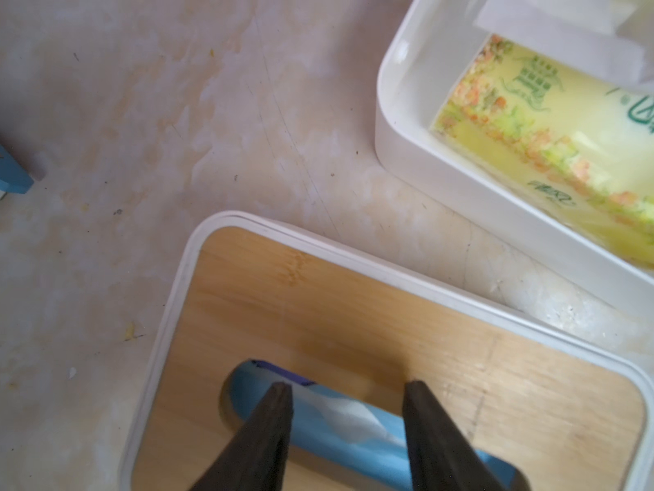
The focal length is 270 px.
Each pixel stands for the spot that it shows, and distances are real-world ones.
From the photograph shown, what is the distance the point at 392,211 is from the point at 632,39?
4.16 inches

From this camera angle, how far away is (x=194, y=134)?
0.566 feet

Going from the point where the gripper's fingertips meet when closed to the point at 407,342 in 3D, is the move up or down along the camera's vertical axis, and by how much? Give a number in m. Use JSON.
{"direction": "up", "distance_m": 0.017}

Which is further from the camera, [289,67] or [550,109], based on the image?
[289,67]

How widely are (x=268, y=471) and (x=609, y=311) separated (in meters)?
0.186

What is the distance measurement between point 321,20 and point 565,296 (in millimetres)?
203

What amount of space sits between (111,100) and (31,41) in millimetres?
65

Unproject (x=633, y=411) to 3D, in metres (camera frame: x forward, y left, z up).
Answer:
(0.087, -0.104, -0.053)

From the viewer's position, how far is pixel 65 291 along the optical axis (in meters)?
0.186

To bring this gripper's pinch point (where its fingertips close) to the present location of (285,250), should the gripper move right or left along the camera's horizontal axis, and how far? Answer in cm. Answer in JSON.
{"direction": "left", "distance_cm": 2.1}

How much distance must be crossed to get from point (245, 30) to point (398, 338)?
0.597 ft

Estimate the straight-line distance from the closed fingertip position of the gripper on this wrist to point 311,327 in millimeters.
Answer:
25

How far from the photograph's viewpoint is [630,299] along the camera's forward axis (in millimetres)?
122

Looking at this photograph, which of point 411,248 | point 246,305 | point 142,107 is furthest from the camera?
point 142,107

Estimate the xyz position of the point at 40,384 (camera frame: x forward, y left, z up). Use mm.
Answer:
(190, 182, -83)

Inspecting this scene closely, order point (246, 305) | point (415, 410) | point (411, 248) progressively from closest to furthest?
point (415, 410) → point (246, 305) → point (411, 248)

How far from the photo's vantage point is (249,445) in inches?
2.66

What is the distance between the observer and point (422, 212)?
6.11 inches

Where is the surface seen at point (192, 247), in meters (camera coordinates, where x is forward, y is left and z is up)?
(0.103, 0.048, -0.001)

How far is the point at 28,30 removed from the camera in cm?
18.6

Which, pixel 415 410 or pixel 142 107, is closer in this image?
pixel 415 410

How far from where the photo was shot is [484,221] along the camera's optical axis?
0.447 ft

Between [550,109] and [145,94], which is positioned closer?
[550,109]

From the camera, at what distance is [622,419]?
0.287 feet

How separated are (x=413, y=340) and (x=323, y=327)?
33mm

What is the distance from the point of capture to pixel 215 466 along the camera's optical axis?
0.063m

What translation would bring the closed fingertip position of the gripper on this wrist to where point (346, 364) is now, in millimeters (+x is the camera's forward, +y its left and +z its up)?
(2, -1, 10)
